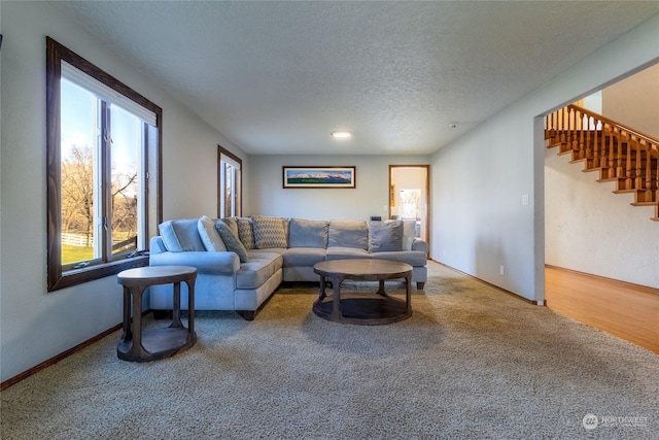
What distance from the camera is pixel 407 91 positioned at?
3252 millimetres

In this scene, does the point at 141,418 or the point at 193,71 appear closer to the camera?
the point at 141,418

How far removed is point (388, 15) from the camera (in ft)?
6.61

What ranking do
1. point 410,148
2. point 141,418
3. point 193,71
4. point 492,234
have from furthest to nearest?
point 410,148 → point 492,234 → point 193,71 → point 141,418

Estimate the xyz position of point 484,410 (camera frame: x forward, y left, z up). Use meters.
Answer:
(1.48, -0.74, -0.91)

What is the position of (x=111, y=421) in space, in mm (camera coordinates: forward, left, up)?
(1390, 976, -905)

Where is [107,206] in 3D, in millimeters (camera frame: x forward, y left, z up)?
(2580, 1847, 111)

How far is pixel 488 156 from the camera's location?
4.18m

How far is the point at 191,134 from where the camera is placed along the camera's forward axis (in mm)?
3904

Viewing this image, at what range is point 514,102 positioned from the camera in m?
3.59

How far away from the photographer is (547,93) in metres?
3.05

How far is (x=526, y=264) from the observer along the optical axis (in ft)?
11.0

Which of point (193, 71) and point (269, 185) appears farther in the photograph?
point (269, 185)

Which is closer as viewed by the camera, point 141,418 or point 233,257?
point 141,418

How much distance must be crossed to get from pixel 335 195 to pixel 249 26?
4645 millimetres

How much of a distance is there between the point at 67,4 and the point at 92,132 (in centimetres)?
87

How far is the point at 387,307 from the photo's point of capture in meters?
3.05

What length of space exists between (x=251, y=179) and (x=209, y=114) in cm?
266

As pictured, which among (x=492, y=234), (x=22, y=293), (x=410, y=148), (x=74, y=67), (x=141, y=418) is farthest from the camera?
(x=410, y=148)

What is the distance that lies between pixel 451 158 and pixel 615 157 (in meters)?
2.17

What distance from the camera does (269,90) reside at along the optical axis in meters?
3.24

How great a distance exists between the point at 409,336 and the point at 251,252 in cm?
235

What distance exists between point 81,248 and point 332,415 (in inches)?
87.6
